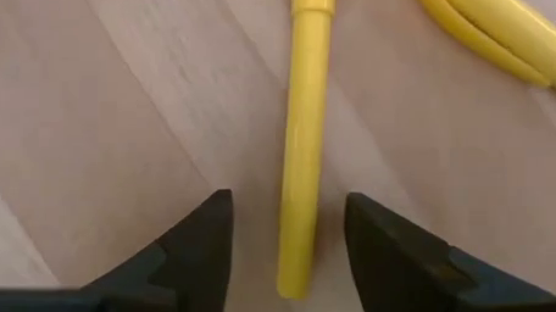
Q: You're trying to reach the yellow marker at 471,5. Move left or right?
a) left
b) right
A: b) right
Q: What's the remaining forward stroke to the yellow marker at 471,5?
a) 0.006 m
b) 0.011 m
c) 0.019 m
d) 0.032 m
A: d) 0.032 m
